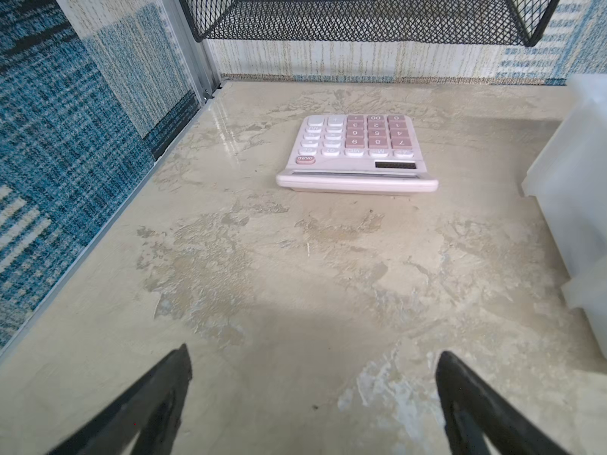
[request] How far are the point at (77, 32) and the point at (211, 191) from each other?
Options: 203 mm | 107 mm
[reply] 203 mm
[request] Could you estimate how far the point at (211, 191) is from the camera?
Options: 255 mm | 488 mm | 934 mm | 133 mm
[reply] 255 mm
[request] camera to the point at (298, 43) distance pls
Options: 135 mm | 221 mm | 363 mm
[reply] 363 mm
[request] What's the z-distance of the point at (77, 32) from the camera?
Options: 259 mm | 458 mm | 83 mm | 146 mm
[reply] 259 mm
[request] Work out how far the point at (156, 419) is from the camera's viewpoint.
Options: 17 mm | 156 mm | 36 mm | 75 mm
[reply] 75 mm
